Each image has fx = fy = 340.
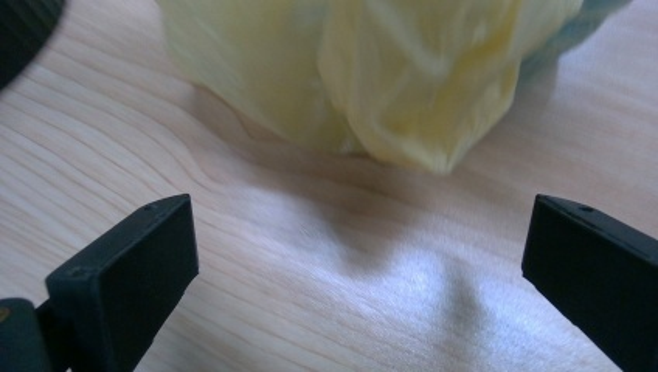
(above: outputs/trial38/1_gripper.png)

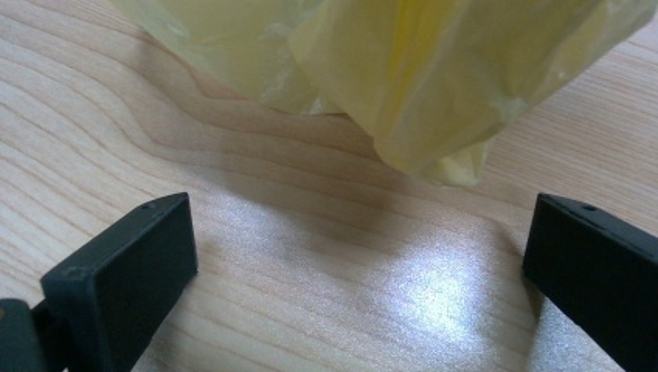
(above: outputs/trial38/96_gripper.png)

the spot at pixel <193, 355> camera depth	0.090 meters.
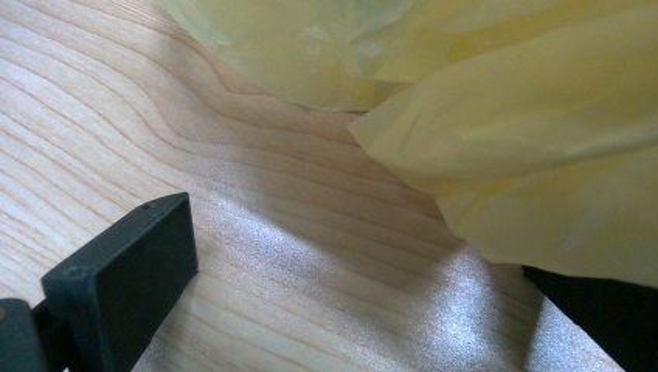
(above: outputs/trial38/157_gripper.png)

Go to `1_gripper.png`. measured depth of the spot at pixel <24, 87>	0.167 meters.
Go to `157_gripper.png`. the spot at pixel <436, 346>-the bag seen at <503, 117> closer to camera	The bag seen at <503, 117>.
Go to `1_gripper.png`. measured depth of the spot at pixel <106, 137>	0.153 meters.
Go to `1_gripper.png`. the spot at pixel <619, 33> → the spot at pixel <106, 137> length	0.258 meters.
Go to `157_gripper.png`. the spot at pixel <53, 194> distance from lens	0.110 meters.
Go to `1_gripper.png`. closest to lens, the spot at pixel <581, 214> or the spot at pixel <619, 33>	The spot at pixel <581, 214>.
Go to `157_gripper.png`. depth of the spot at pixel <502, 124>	0.060 meters.
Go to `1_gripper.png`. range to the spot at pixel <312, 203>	0.137 meters.
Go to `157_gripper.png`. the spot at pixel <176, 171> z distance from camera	0.114 meters.
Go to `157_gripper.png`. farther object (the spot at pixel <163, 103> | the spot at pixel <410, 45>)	The spot at pixel <163, 103>.
